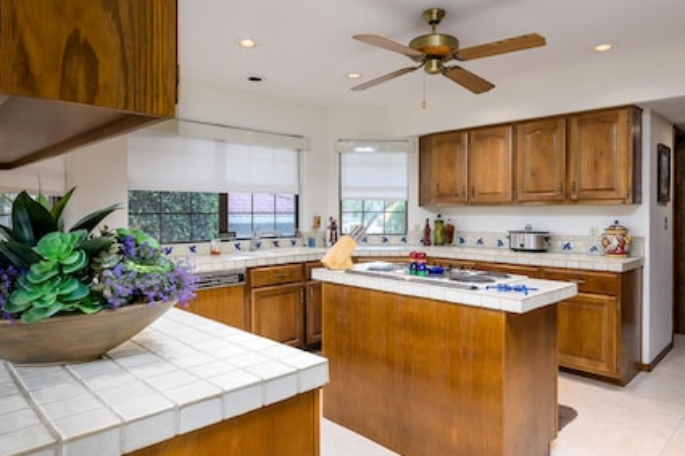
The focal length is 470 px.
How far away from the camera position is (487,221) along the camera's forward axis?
490 cm

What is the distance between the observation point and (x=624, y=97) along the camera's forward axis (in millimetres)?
3619

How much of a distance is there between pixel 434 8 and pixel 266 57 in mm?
1438

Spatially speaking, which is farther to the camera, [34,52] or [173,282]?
[173,282]

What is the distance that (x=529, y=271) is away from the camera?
12.8ft

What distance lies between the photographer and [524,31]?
303cm

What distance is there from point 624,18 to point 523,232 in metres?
2.06

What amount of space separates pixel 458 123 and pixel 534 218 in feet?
3.94

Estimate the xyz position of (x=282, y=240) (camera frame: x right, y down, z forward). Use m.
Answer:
(-0.63, 0.13, 4.94)

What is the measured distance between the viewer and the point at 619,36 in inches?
123

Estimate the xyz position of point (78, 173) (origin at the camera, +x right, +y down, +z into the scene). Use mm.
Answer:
(-1960, -410, 3478)

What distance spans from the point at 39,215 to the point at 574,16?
9.84ft

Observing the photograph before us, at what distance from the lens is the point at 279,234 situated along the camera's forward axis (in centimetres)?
499

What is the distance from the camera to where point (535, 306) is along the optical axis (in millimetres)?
2105

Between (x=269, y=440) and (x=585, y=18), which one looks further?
(x=585, y=18)

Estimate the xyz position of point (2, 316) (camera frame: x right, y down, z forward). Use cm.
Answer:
(-64, 17, 89)

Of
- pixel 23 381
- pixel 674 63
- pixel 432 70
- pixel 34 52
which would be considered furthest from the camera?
pixel 674 63

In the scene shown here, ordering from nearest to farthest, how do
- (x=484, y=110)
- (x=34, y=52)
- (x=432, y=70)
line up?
(x=34, y=52), (x=432, y=70), (x=484, y=110)

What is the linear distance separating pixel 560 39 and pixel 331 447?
9.90ft

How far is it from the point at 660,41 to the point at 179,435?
3795 millimetres

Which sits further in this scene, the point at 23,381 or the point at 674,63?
the point at 674,63

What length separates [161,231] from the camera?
4.15 metres

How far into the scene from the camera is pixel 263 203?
4.87 metres
